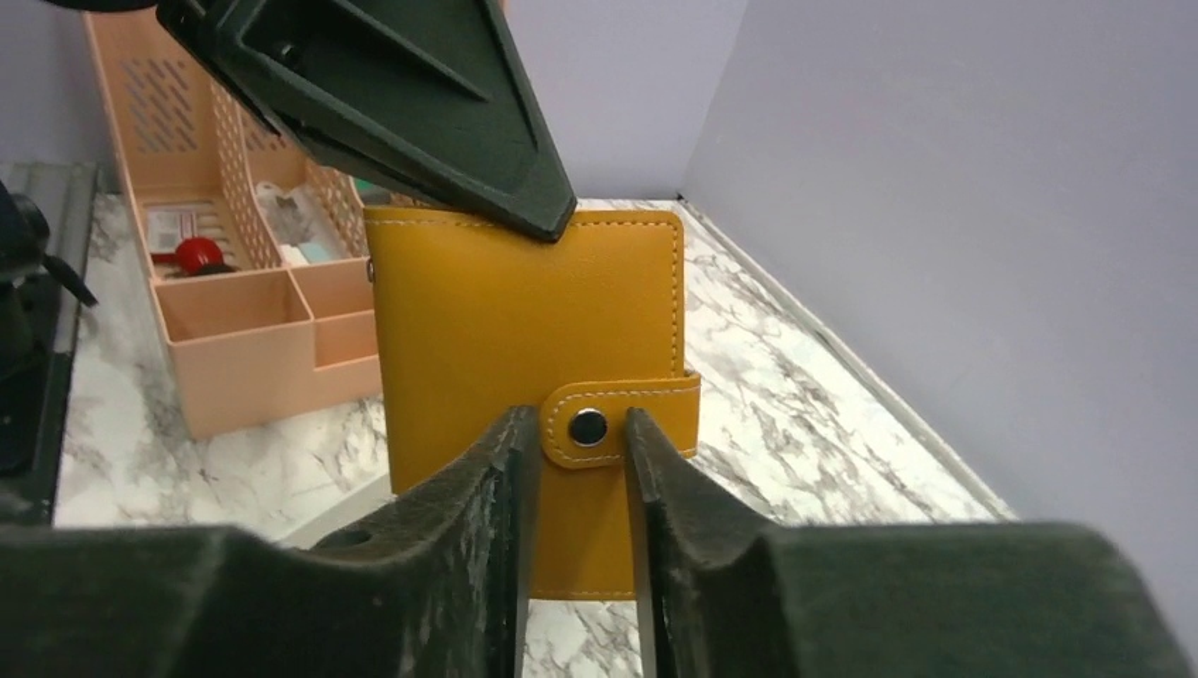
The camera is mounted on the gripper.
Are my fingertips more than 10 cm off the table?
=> yep
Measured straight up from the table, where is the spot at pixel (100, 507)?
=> approx. 0.0 cm
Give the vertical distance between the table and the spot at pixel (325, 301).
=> approx. 6.4 cm
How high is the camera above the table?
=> approx. 37.6 cm
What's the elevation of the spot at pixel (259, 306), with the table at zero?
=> approx. 6.3 cm
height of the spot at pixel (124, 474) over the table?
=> approx. 0.0 cm
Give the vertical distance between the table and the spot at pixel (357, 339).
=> approx. 4.7 cm
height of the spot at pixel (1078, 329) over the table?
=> approx. 17.0 cm
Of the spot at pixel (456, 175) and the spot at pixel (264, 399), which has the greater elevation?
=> the spot at pixel (456, 175)
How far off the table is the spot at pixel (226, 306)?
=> approx. 6.7 cm
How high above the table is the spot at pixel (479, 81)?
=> approx. 32.7 cm
